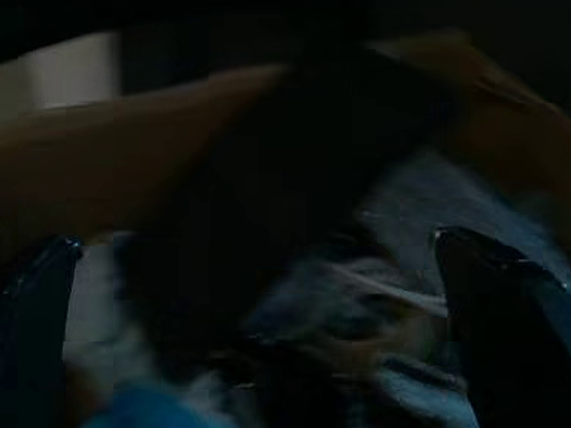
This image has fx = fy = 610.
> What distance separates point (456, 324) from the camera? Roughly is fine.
About 4 inches from the camera.
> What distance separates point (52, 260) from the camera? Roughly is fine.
About 4 inches from the camera.
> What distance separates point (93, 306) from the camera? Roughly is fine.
About 16 inches from the camera.
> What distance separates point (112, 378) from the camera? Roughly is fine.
About 14 inches from the camera.
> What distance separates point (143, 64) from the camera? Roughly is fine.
About 31 inches from the camera.
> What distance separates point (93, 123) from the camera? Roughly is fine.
About 14 inches from the camera.
